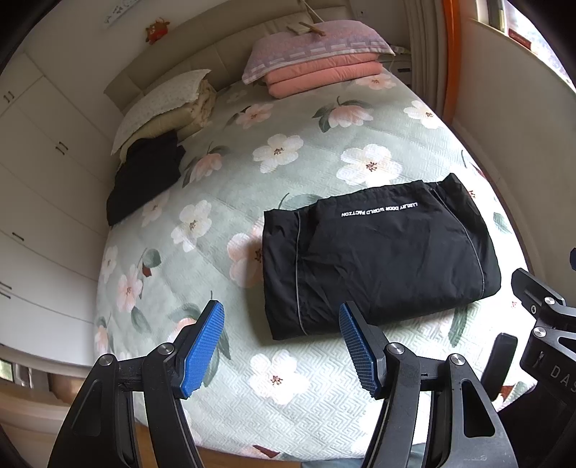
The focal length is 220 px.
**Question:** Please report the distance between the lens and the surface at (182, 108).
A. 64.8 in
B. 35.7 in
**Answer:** B.

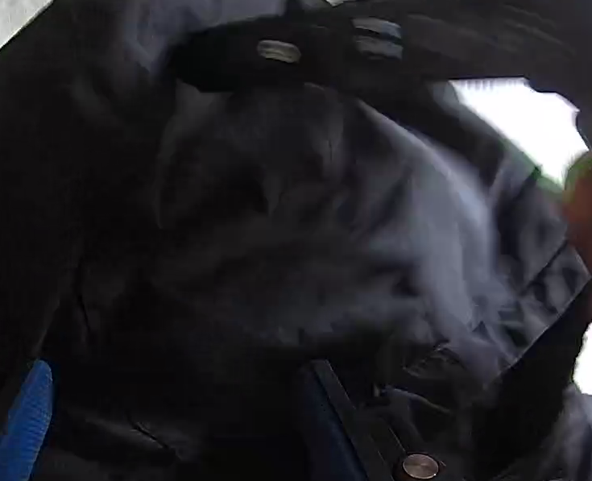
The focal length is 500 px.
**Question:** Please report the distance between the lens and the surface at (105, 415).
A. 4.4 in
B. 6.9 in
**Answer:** A.

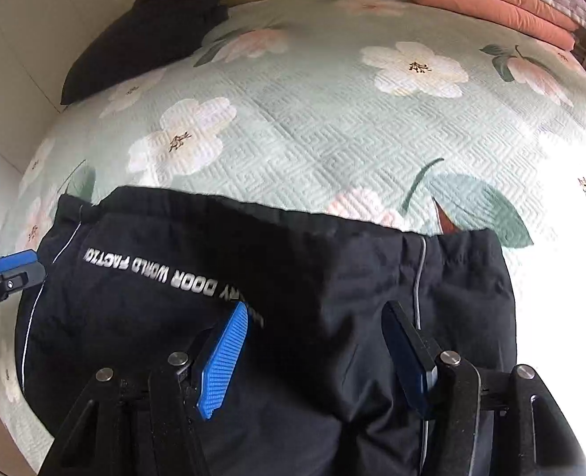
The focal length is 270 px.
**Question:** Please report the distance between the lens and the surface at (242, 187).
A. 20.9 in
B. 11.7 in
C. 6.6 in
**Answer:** B.

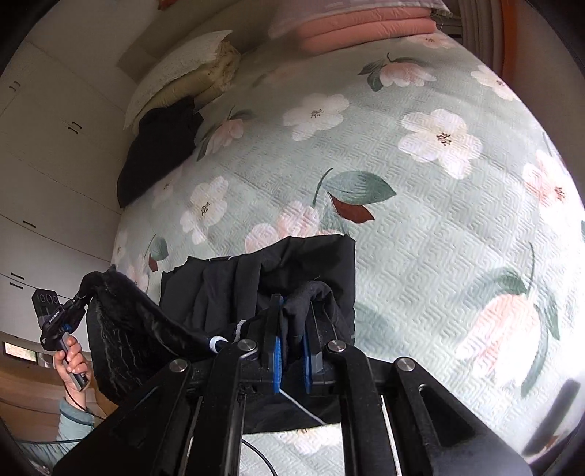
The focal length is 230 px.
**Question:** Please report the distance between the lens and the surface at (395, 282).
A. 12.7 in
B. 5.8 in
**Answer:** A.

